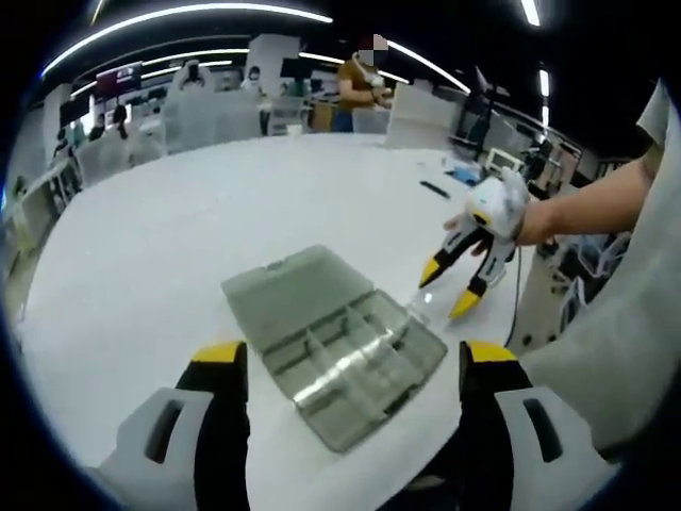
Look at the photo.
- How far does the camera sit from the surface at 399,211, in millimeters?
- 546 mm
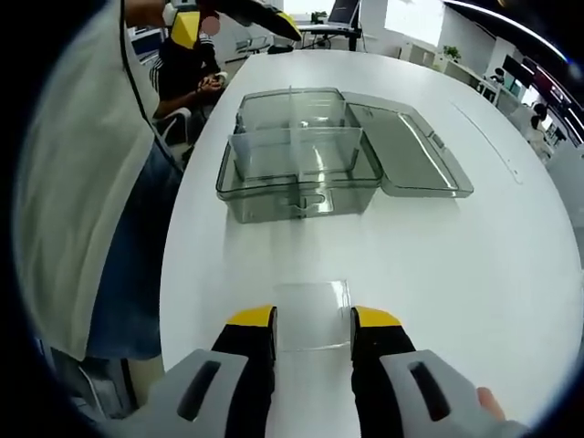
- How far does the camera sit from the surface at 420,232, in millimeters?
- 155 mm
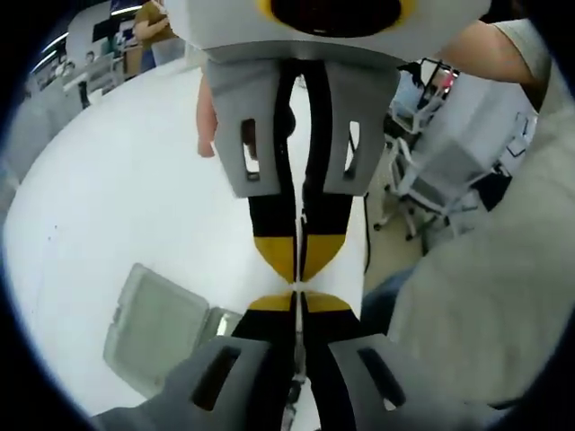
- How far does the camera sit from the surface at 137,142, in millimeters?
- 317 mm
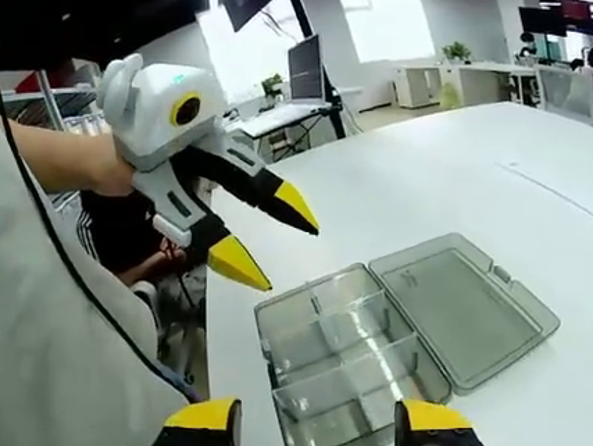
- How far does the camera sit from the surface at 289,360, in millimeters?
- 243 mm
